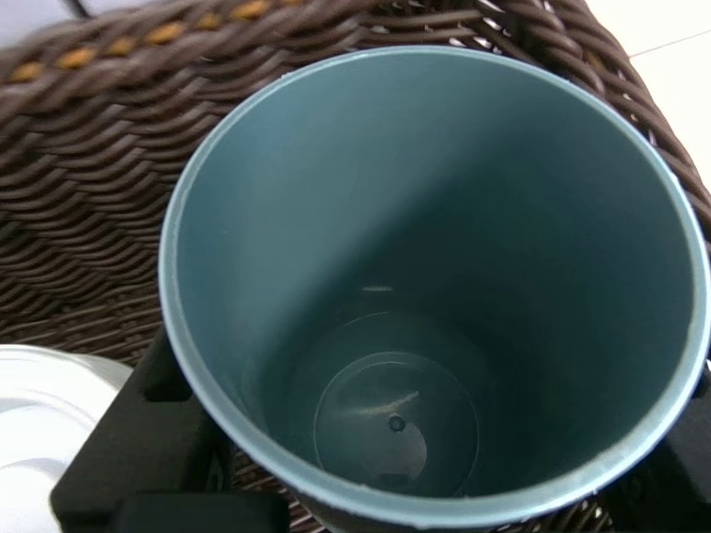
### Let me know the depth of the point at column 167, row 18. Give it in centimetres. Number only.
11.8

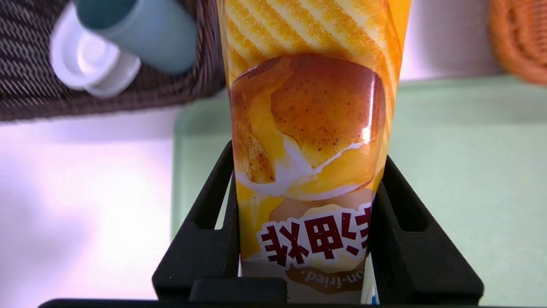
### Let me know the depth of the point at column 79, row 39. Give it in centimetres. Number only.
34.6

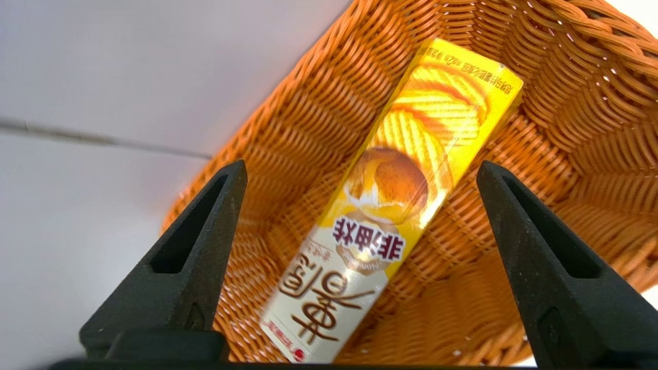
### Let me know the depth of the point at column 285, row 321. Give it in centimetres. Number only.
22.1

